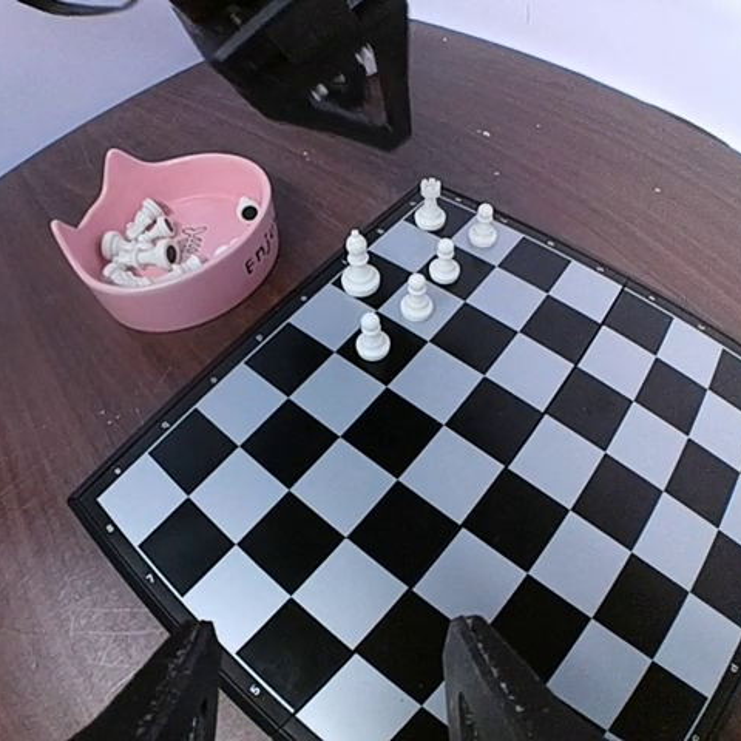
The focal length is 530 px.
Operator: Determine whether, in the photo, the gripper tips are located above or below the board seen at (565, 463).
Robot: The gripper tips appear below the board seen at (565, 463) in the photo.
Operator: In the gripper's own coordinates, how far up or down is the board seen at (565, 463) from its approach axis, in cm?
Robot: For the arm to point straight at the board seen at (565, 463), its up/down shift in the end effector's frame is 3.1 cm down.
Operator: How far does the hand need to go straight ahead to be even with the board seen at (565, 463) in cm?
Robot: Measured along the approach axis, the fingertips are short of the board by 10.5 cm.
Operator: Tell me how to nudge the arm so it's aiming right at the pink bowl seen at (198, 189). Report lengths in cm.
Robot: To center the pink bowl on the tool axis, the gripper moves 9.2 cm to the left and 6.2 cm up.
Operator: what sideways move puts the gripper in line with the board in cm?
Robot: The sideways correction needed to align the end effector with the board is 9.9 cm to the right.
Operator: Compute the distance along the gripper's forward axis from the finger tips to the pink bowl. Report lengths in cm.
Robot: Along the gripper's pointing direction, the pink bowl lies ahead of the fingertips by 30.8 cm.
